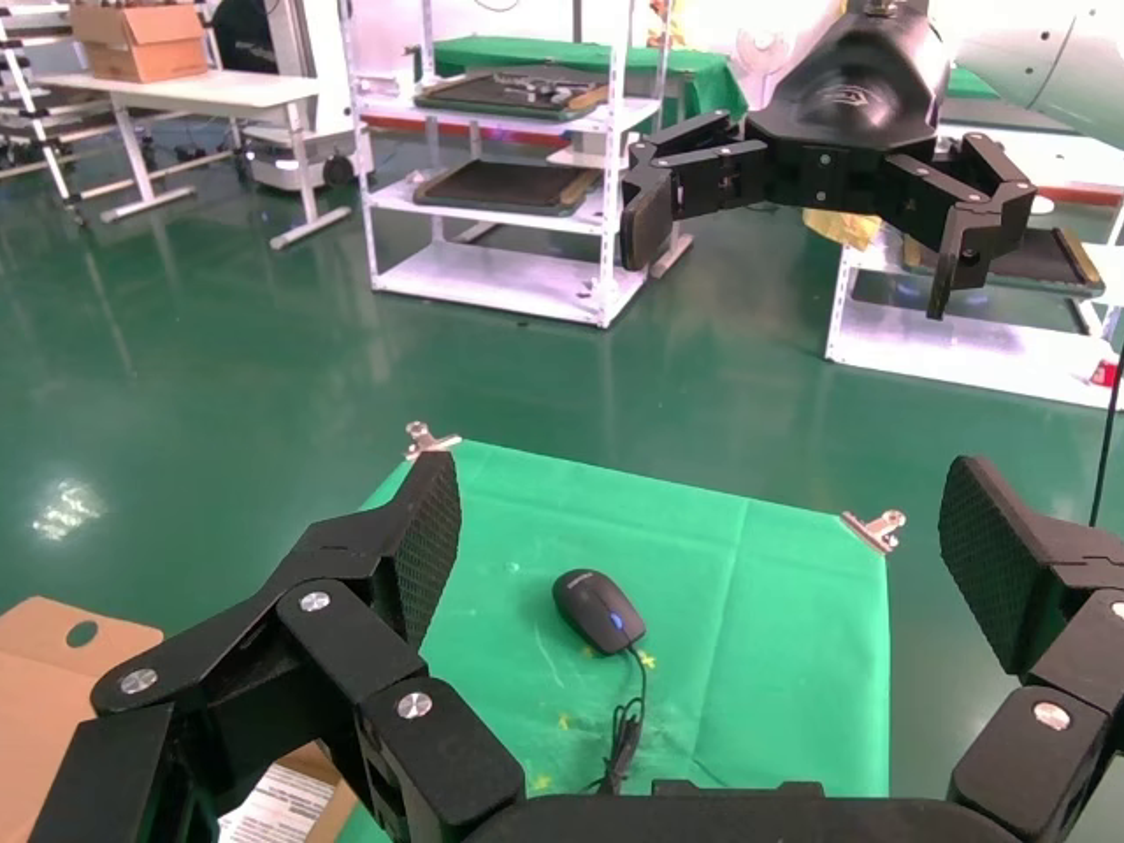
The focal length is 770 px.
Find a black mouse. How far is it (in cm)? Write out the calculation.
Location: (598, 610)
Endpoints: (562, 575), (631, 643)
Span in pixels = √((631 − 562)² + (643 − 575)²) = 97 px
True span ≈ 10.0 cm
Depth = focal length × true span ÷ span in pixels = 770 × 10.0 ÷ 97 = 79.4 cm
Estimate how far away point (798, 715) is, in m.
0.69
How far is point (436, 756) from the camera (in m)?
0.08
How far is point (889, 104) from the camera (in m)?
0.29
